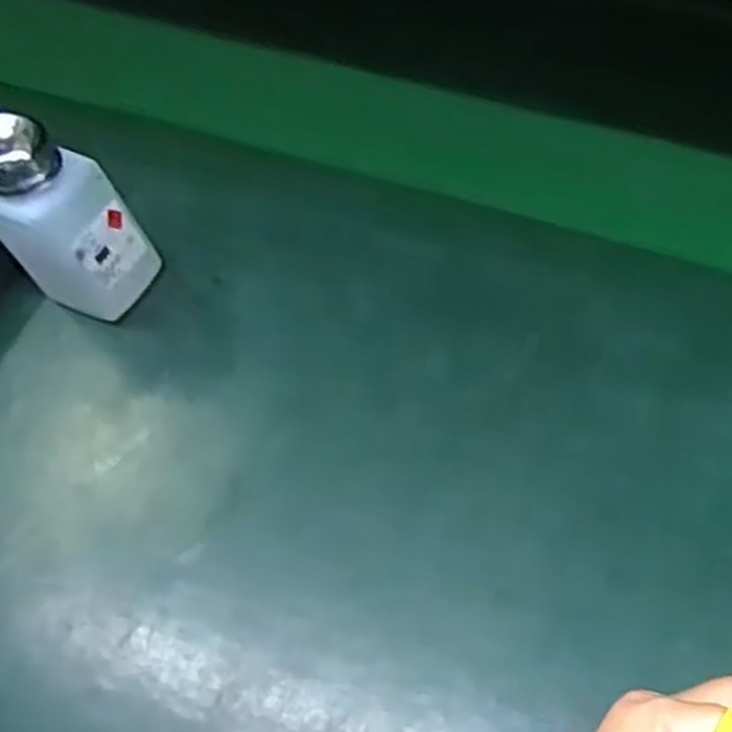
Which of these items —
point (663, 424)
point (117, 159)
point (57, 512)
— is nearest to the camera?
point (663, 424)

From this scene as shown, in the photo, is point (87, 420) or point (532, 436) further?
point (87, 420)

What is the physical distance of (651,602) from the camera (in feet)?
1.175

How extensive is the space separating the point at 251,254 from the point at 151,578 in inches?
8.18

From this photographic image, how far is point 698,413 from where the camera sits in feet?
1.348

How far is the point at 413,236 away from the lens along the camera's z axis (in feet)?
1.681

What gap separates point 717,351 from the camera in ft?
1.407

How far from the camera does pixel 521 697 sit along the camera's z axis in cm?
34.5

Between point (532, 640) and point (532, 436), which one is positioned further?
point (532, 436)

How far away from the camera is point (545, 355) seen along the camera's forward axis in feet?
1.477

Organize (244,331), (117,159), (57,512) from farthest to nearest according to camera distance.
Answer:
(117,159)
(244,331)
(57,512)

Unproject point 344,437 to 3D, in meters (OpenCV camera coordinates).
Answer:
(-0.009, 0.039, 0.446)

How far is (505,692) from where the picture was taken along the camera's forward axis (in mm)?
348

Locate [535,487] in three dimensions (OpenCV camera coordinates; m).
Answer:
(0.087, 0.061, 0.409)

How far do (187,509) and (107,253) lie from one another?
0.149 meters

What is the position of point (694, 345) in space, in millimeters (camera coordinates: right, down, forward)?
(181, -13, 434)

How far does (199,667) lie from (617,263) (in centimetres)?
30.9

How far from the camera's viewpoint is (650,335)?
443 millimetres

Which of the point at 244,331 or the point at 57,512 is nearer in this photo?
the point at 57,512

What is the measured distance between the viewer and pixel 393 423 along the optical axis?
0.446 m

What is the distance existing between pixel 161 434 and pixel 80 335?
8.9 cm

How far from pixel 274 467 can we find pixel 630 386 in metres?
0.193

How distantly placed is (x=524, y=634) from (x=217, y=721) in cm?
14.3
